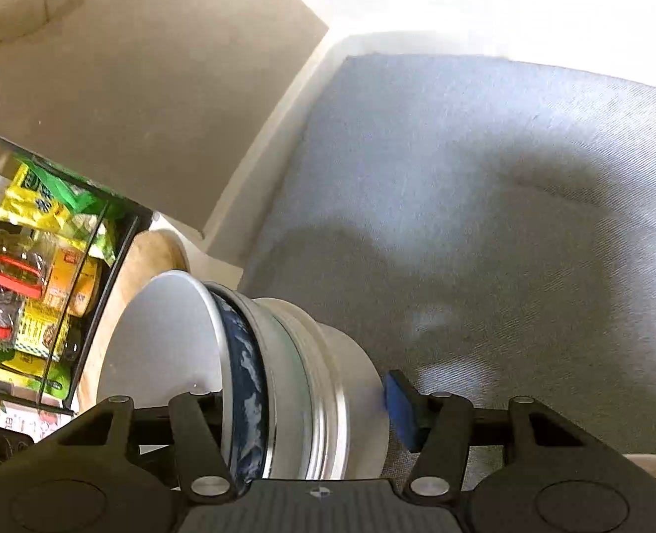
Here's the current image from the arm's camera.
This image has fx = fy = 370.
### How far into the scene is the white bowl seen at (160, 340), counting from the camera in meters?
0.161

### From this vantage point, how far off is the spot at pixel (518, 212) in meters?
0.194

### What depth would a depth sensor at the camera report for the spot at pixel (360, 223) in meters?
0.264

### the depth at the spot at pixel (556, 86) in meters?
0.192

### How long would a straight line from the spot at pixel (556, 86) to the white bowl seen at (160, 340) be in meters?
0.278

### Does the spot at pixel (143, 251) sit beyond the 0.75 m mark from the camera?
No

